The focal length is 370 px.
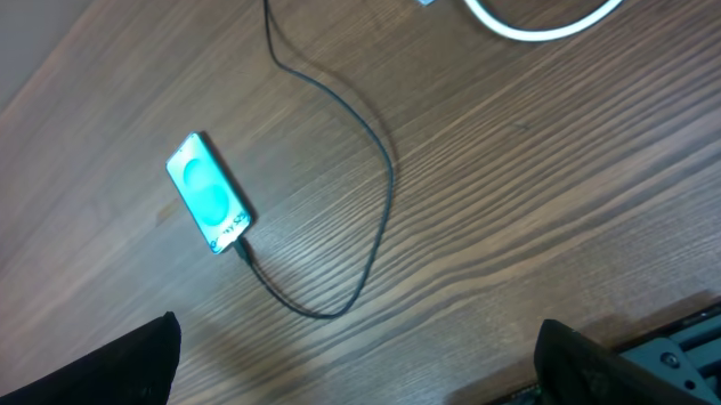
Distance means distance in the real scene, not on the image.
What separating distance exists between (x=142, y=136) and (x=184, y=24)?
0.164 meters

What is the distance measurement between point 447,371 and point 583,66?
11.58 inches

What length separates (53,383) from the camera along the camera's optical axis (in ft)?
0.197

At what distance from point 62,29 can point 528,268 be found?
2.511 ft

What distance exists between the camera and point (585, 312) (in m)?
0.303

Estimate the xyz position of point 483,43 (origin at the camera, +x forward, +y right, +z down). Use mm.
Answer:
(346, 115, -149)

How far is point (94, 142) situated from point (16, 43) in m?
0.217

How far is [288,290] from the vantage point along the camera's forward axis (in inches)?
16.03

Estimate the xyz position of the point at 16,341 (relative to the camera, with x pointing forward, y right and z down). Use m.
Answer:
(0.593, -0.557, 0.226)

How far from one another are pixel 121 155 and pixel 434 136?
0.447m

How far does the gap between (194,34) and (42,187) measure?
14.66 inches

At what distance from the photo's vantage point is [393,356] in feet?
1.182

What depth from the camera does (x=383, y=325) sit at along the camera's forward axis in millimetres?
365

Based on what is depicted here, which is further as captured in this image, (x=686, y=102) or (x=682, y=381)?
(x=686, y=102)

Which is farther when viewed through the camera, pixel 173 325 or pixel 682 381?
pixel 682 381

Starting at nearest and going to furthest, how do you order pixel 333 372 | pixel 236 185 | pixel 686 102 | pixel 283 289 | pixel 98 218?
pixel 686 102
pixel 333 372
pixel 283 289
pixel 236 185
pixel 98 218

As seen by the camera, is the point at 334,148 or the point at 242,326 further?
the point at 242,326

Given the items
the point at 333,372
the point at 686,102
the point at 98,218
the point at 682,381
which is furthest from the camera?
the point at 98,218

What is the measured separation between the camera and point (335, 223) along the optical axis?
0.391 metres

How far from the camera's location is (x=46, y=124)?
600mm

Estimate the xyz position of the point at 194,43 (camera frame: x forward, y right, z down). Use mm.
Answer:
(484, -220, -210)

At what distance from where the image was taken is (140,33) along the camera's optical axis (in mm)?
525

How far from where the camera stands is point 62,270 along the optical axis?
0.560 metres
